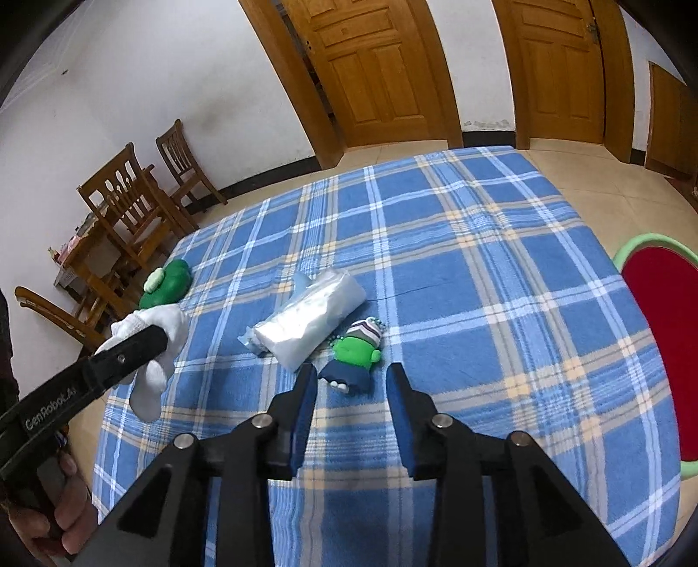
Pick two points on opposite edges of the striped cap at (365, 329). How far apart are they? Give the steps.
Physical span ≈ 1.9 cm
Opposite edges: (351, 324), (381, 335)
Span in pixels = √((381 − 351)² + (335 − 324)²) = 32 px
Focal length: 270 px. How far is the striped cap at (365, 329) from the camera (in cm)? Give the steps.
Depth = focal length × physical span / span in pixels = 270 × 1.9 / 32 = 16.0 cm
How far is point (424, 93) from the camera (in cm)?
127.4
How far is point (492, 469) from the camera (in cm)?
6.2
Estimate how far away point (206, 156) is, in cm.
173.6
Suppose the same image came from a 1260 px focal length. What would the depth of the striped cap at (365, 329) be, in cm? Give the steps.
Depth = focal length × physical span / span in pixels = 1260 × 1.9 / 32 = 74.8 cm
